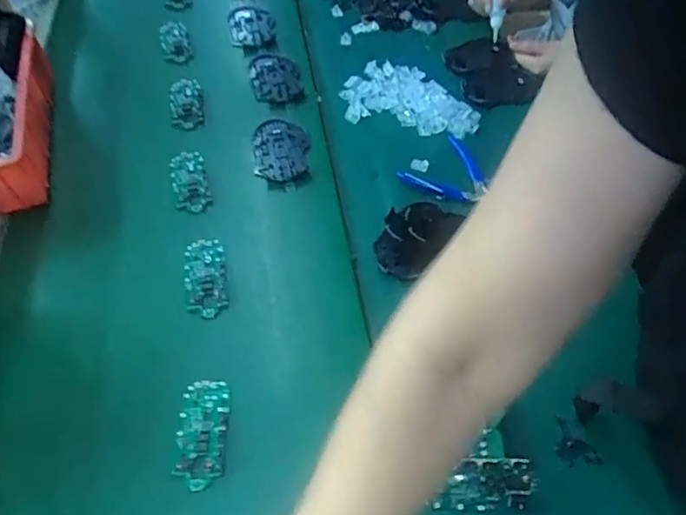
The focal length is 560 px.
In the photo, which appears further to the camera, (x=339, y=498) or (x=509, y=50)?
(x=509, y=50)

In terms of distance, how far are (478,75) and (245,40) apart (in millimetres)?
369

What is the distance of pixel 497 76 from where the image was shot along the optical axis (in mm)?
806

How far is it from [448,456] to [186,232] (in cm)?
44.3

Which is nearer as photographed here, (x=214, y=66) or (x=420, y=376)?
(x=420, y=376)

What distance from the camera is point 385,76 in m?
0.80

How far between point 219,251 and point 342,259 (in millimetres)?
141

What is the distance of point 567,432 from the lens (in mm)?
507

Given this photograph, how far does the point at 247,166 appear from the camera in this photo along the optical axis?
0.72 m

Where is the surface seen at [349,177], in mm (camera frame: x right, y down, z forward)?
(8, -102, 713)

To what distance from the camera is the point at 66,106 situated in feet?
2.55

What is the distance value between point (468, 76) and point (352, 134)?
0.21 metres

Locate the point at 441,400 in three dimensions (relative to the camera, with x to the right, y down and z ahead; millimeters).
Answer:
(55, 80, 316)

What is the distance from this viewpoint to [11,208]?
663 mm

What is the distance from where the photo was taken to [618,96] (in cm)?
27.5

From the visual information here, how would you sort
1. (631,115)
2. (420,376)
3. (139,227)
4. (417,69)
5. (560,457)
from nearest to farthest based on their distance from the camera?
1. (631,115)
2. (420,376)
3. (560,457)
4. (139,227)
5. (417,69)

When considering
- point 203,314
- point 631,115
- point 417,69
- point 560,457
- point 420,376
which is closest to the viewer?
point 631,115

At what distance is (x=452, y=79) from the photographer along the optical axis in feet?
2.66

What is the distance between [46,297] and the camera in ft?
2.16

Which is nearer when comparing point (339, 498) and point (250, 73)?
point (339, 498)

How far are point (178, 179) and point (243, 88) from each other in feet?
0.67

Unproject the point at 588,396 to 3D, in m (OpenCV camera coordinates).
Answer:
(0.216, 0.122, 0.495)

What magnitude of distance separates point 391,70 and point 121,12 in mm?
439
